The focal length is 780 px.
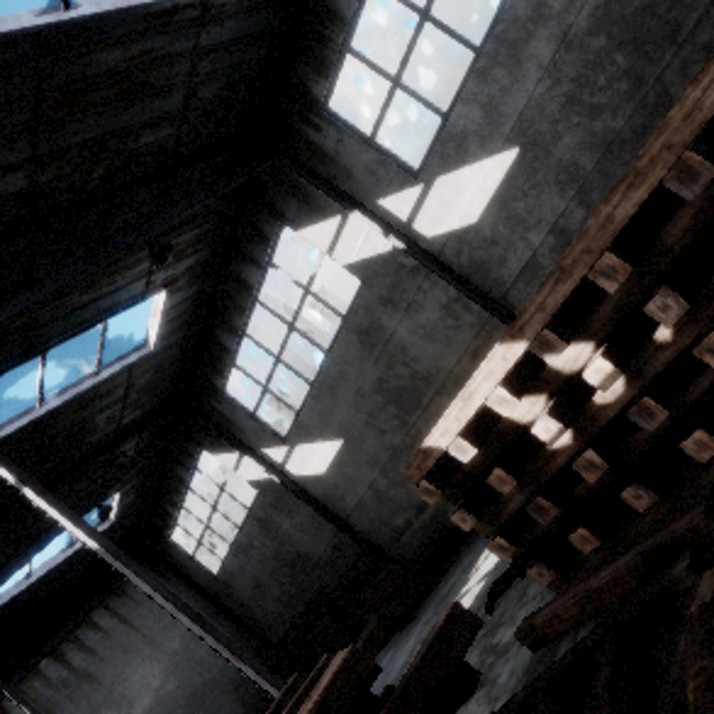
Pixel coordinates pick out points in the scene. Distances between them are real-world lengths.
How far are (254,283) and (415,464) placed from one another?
9591 mm

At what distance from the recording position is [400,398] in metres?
16.2

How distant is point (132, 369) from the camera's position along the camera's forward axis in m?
17.0

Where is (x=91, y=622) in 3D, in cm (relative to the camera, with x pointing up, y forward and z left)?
(-841, 2339, 834)

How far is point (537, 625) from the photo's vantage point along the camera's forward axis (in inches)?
269

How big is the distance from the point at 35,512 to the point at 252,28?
1185 centimetres

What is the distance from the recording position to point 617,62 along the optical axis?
1108cm

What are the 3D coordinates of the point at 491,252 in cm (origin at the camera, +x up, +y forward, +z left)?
(167, 1348, -223)

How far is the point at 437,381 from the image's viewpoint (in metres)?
15.5

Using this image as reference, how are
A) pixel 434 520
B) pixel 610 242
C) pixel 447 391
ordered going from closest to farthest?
1. pixel 610 242
2. pixel 447 391
3. pixel 434 520

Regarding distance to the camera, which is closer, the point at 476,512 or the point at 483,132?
the point at 476,512

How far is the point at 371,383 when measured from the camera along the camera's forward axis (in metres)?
16.5

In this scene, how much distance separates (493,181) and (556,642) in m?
8.03

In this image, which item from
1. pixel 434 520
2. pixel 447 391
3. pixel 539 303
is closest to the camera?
pixel 539 303

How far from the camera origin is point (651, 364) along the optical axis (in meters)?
6.05

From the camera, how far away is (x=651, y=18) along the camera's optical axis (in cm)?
1064

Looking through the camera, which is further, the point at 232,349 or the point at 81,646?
the point at 81,646

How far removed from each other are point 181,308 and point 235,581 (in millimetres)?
10708

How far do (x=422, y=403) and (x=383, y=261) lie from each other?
10.2ft

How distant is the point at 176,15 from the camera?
11.1 m

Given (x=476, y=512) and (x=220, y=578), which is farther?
(x=220, y=578)

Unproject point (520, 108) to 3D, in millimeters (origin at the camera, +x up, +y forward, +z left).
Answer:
(3567, 12056, -2383)

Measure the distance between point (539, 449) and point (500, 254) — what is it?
6.71 m
